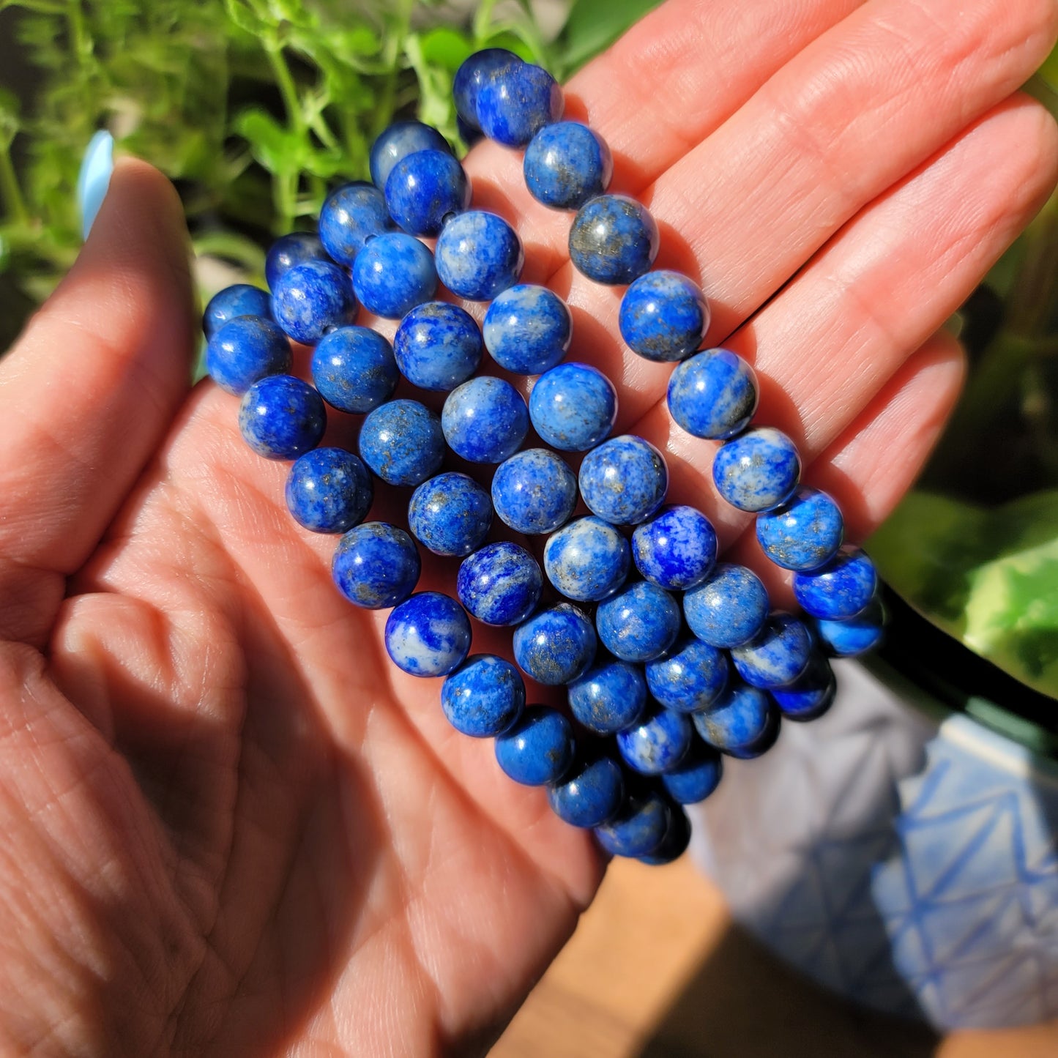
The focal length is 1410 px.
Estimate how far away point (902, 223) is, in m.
0.13
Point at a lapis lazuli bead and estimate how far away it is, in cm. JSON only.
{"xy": [567, 165], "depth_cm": 12.8}
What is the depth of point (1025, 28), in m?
0.12
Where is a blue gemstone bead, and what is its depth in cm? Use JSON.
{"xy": [663, 316], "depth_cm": 12.5}
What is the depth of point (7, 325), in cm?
17.7
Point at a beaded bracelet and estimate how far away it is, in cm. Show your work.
Pixel: (679, 594)
Opposite edges: (362, 188), (717, 779)
Apparent span = sqrt((717 - 362)^2 + (779 - 188)^2) = 689 px
Physical span ≈ 6.3 cm
Depth = focal length * physical span / apparent span = 1410 * 6.3 / 689 = 12.9 cm
